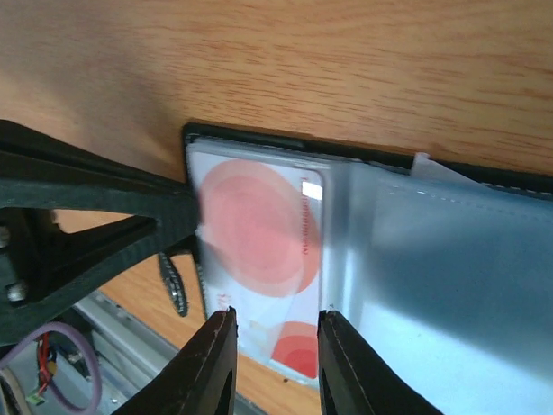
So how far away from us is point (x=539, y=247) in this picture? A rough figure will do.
~3 in
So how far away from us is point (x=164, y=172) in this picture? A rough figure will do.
~6 in
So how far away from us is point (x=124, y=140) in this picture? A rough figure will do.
~7 in
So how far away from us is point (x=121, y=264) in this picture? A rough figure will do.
~5 in
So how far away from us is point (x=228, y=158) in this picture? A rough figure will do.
~5 in
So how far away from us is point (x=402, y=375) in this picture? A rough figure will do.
~4 in
